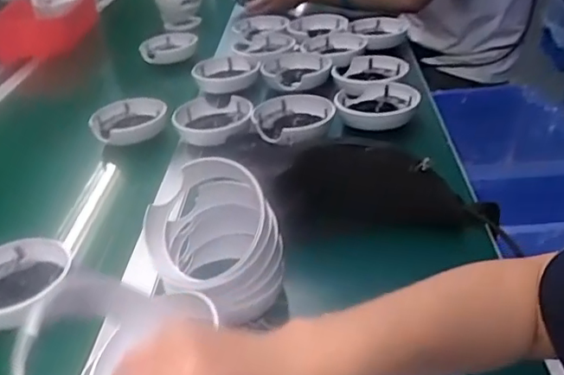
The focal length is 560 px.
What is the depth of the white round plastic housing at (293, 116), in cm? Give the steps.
Edge pixels: (254, 127), (335, 108)
True span ≈ 12.2 cm
Apparent span = √((335 − 254)² + (127 − 108)²) = 83 px
Distance = focal length × true span ÷ apparent span = 560 × 12.2 ÷ 83 = 82.3 cm
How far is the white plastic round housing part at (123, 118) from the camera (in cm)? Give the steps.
Edge pixels: (88, 126), (168, 110)
True span ≈ 13.0 cm
Apparent span = √((168 − 88)² + (126 − 110)²) = 82 px
Distance = focal length × true span ÷ apparent span = 560 × 13.0 ÷ 82 = 88.8 cm
